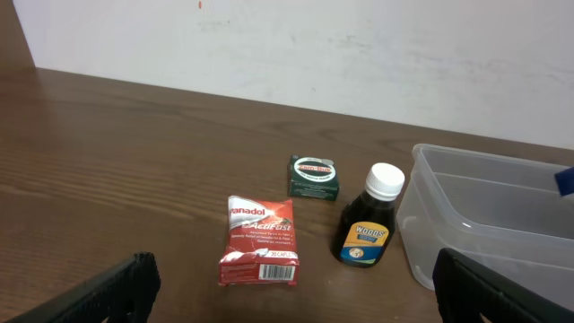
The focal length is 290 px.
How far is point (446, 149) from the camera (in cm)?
32.1
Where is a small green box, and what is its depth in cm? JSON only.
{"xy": [314, 180], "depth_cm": 36.8}
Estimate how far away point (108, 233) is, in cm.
29.0
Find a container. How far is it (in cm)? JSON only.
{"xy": [485, 209], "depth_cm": 36.6}
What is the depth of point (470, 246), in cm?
24.0
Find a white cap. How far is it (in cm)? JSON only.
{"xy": [386, 178], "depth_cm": 23.9}
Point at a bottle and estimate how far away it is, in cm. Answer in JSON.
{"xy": [365, 230], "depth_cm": 26.6}
